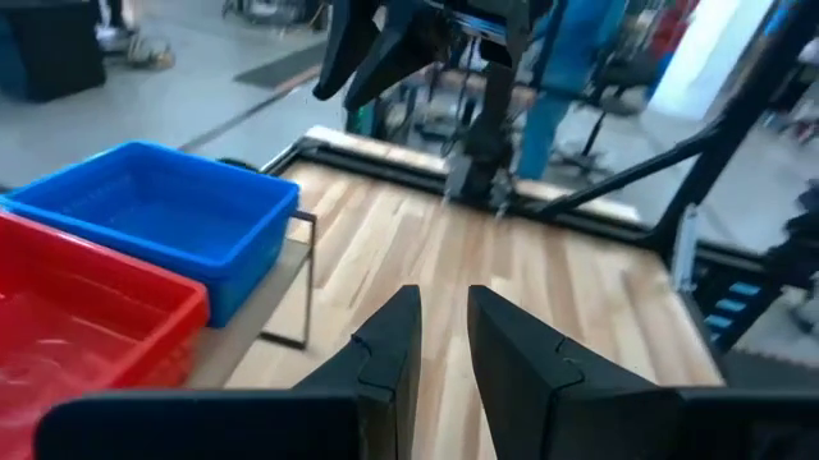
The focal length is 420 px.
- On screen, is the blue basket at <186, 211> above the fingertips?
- yes
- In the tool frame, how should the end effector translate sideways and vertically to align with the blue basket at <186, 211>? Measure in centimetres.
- left 21.7 cm / down 5.3 cm
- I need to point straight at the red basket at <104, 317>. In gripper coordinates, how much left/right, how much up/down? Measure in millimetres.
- left 212 mm / down 88 mm
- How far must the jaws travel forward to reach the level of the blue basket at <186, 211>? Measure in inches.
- 10.3 in
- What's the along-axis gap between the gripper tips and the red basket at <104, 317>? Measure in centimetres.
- 13.6 cm
